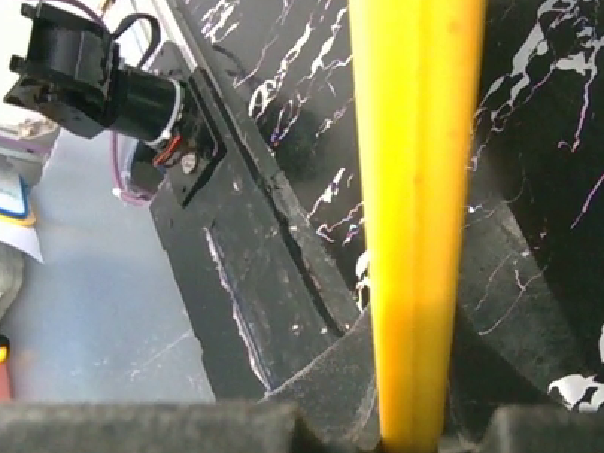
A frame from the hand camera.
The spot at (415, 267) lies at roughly 2.5 inches from the camera.
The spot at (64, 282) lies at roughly 30.7 inches from the camera.
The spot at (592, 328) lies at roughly 10.8 inches from the camera.
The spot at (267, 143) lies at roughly 20.4 inches from the camera.
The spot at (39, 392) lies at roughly 30.3 inches from the camera.
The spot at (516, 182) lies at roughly 12.7 inches from the camera.
